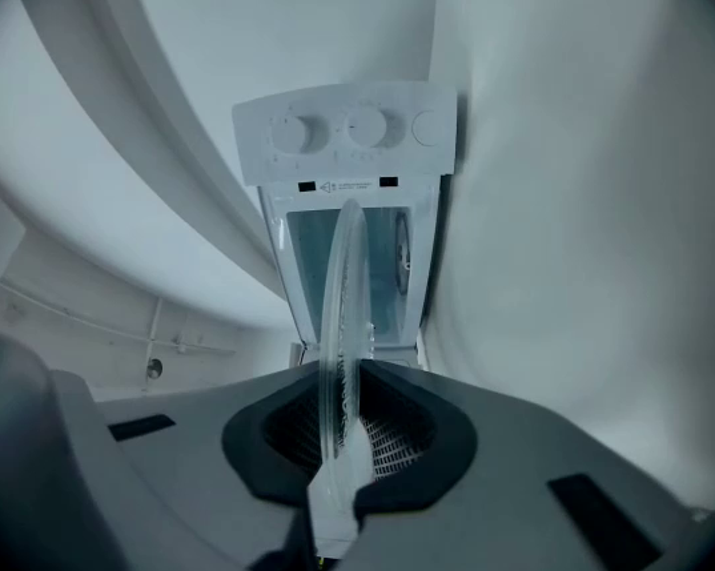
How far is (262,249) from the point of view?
103.9 cm

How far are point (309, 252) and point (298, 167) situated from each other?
16.3 centimetres

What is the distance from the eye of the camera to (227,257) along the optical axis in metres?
0.783

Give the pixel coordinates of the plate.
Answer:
[341,309]

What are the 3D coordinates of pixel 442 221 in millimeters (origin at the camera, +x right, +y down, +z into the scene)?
(127, -93, 275)

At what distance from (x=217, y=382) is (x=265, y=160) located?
381.1cm

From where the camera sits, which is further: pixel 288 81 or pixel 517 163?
pixel 288 81

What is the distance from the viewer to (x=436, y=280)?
0.331m

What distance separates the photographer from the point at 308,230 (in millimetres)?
320

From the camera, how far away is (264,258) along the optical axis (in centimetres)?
110.6

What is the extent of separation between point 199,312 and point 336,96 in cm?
288.2

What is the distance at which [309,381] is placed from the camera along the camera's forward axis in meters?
0.088

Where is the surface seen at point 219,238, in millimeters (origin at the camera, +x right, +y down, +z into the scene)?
(-570, -180, 718)

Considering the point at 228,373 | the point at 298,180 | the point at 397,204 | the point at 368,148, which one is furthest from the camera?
the point at 228,373

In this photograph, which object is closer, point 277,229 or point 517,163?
point 517,163

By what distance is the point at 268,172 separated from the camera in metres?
0.198

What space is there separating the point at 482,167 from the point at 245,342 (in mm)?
3766

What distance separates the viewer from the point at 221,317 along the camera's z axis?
2340 millimetres
